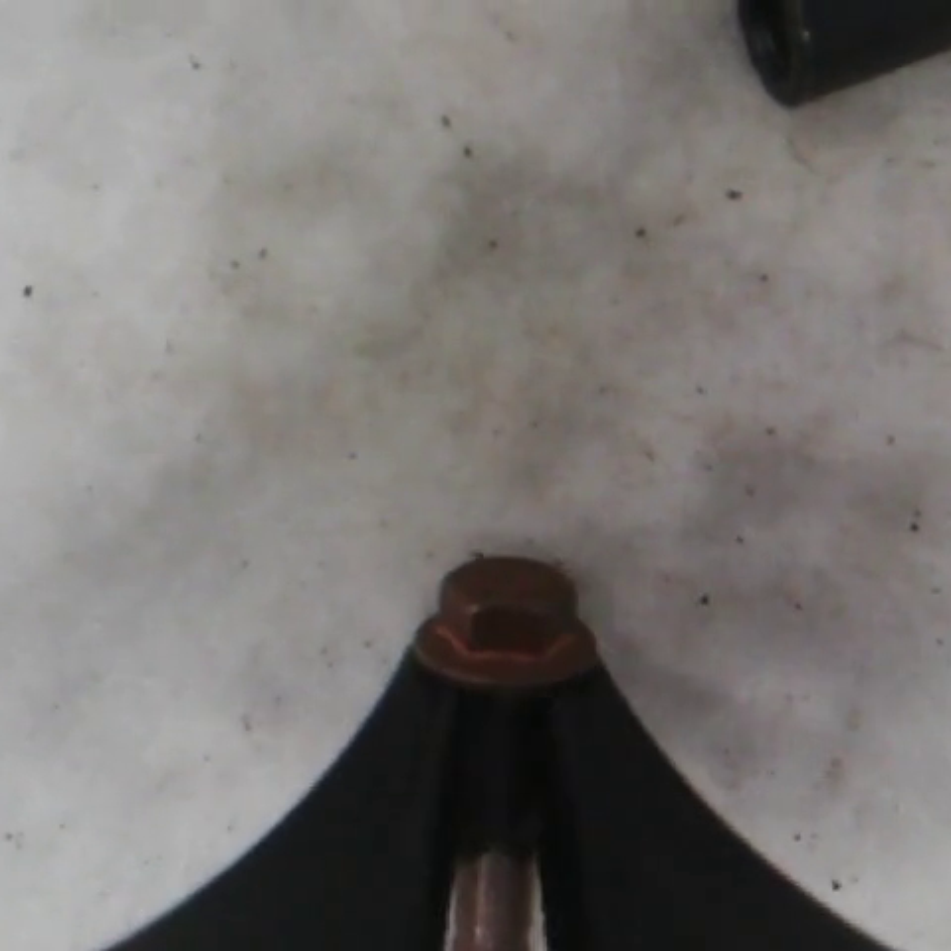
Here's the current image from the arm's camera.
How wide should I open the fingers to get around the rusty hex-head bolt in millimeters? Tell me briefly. Approximately 18 millimeters.
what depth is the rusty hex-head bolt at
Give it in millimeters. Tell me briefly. About 107 millimeters.
